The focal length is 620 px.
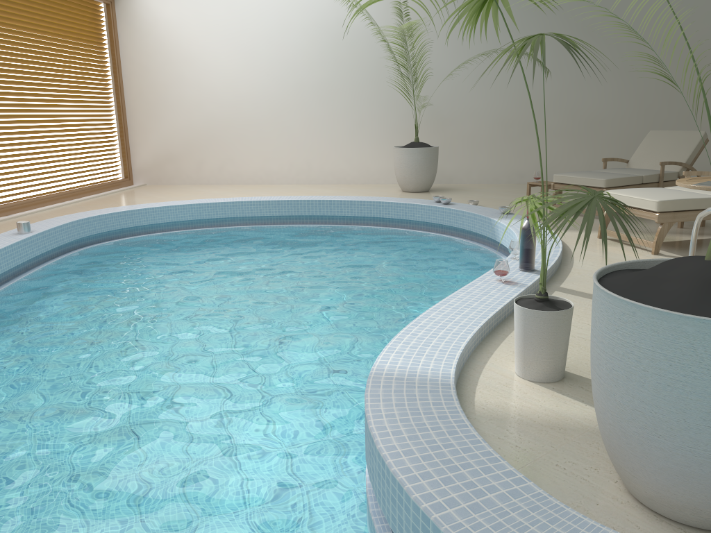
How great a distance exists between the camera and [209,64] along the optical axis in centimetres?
991

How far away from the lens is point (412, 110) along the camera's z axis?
31.8ft

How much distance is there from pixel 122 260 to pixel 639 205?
4781 mm

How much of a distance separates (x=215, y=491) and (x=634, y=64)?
9.12 m

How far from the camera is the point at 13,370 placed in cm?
349

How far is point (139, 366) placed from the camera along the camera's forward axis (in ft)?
11.5

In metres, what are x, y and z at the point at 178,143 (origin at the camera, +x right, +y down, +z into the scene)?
(-2.95, -2.06, 10.29)

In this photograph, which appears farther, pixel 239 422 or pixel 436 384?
pixel 239 422

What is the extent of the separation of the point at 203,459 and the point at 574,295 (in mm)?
2459

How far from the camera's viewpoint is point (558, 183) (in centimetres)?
687

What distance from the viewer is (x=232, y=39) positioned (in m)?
9.78

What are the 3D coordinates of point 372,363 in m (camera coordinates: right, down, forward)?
(0.10, 0.55, 3.51)

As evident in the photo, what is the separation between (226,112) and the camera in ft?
33.0

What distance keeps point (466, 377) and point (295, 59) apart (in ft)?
26.6

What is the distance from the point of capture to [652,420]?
1592mm

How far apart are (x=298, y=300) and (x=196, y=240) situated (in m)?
2.78

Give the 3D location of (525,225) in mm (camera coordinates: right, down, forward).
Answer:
(1122, -267, 4054)

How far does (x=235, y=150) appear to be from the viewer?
10.2 m

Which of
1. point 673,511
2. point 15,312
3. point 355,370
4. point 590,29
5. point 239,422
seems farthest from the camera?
point 590,29

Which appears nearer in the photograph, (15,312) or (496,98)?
(15,312)

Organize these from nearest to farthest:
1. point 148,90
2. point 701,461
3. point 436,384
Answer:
point 701,461, point 436,384, point 148,90

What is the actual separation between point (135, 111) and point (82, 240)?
4.19 metres
